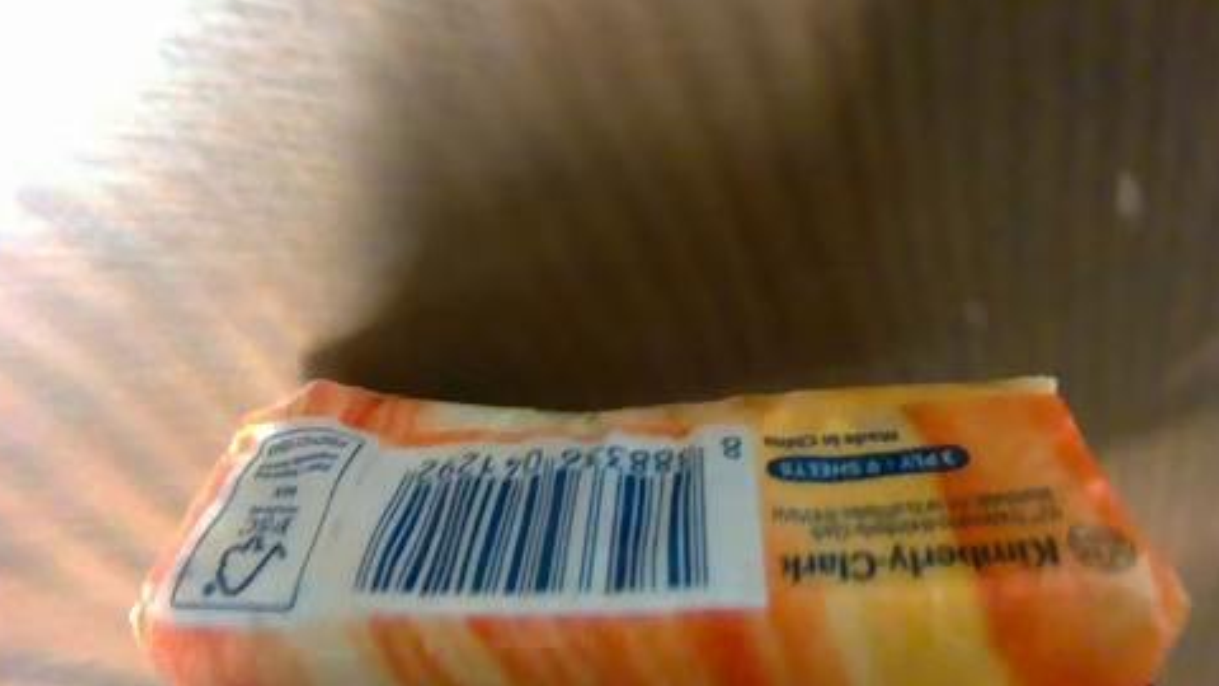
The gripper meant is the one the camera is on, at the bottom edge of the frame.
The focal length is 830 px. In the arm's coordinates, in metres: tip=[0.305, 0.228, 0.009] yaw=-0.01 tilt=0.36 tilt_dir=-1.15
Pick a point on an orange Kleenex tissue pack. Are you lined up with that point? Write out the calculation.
Orange Kleenex tissue pack: pixel (755, 613)
Spot straight below the gripper: (630, 523)
Gap right in the image ≈ 0.004 m
Gap up in the image ≈ 0.043 m, ignoring height (the point only appears below the landing spot because of the viewpoint)
Image right, in the arm's axes = (cos(yaw), sin(yaw)) = (cos(-0.01), sin(-0.01)) = (1.000, -0.010)
Image up, in the arm's axes = (-sin(yaw), cos(yaw)) = (0.010, 1.000)
Move = gap right * image right + gap up * image up = 0.004 * (1.000, -0.010) + 0.043 * (0.010, 1.000) = (0.004, 0.043) m
Goal = tip + move = (0.305, 0.228) + (0.004, 0.043) = (0.309, 0.271) m
Distance to move = sqrt(0.004^2 + 0.043^2) = 0.043 m
Lined up (within 0.02 m)? 0.043 >= 0.02, so no
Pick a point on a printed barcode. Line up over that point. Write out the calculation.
Printed barcode: pixel (575, 524)
Spot straight below the gripper: (630, 523)
Gap right in the image ≈ -0.007 m
Gap up in the image ≈ 0.042 m
Image right, in the arm's axes = (cos(yaw), sin(yaw)) = (cos(-0.01), sin(-0.01)) = (1.000, -0.010)
Image up, in the arm's axes = (-sin(yaw), cos(yaw)) = (0.010, 1.000)
Move = gap right * image right + gap up * image up = -0.007 * (1.000, -0.010) + 0.042 * (0.010, 1.000) = (-0.007, 0.042) m
Goal = tip + move = (0.305, 0.228) + (-0.007, 0.042) = (0.298, 0.270) m
Distance to move = sqrt((-0.007)^2 + 0.042^2) = 0.043 m
Lined up before moving (within 0.02 m)? 0.043 >= 0.02, so no
